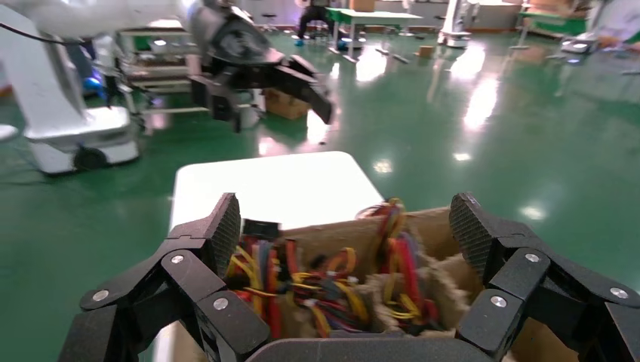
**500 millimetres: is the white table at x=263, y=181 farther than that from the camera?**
Yes

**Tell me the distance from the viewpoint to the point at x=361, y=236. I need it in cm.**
45.9 centimetres

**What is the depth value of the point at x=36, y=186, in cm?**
185.1 centimetres

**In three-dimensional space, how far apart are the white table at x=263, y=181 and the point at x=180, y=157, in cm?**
145.8 centimetres

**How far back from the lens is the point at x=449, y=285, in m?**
0.393 metres

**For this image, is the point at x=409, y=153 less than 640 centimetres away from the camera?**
Yes

